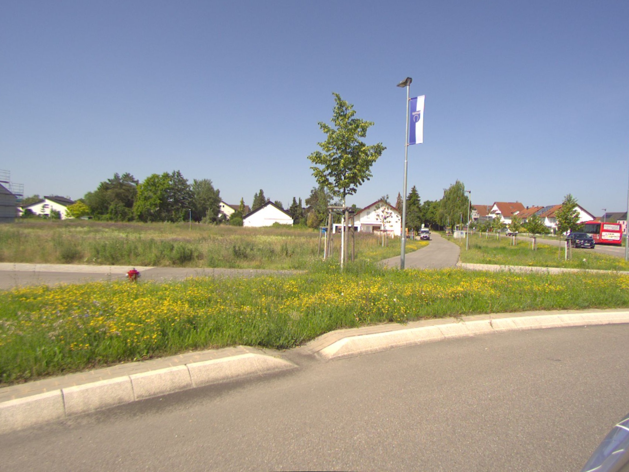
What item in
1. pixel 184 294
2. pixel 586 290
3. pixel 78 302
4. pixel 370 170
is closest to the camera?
pixel 78 302

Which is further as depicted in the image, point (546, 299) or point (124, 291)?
point (546, 299)

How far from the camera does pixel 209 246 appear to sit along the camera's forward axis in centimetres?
2403

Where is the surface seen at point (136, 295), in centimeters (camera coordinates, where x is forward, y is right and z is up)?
(612, -278, -90)

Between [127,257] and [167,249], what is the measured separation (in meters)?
2.82

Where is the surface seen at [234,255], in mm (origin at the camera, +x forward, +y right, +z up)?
(18941, -3891, -910)

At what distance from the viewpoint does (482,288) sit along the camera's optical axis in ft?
23.6

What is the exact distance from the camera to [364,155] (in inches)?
354

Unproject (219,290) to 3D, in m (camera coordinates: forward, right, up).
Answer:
(6.63, -1.61, -0.89)

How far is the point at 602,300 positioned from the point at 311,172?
260 inches

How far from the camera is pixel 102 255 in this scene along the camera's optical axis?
1815 cm

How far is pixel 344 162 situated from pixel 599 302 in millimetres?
5897

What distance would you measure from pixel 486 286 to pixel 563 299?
1364 mm

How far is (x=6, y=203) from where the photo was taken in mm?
70545

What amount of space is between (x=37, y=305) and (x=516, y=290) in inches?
313

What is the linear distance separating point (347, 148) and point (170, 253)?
11065 mm

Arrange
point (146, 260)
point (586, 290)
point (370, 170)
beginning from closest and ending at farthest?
point (586, 290) < point (370, 170) < point (146, 260)

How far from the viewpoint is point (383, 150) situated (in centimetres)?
1029

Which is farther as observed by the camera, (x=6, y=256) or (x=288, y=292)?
(x=6, y=256)

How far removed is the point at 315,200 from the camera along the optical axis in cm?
1931

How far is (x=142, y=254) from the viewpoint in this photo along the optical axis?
18.2 meters

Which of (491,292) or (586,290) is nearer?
(491,292)

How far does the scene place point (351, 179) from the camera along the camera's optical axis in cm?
946
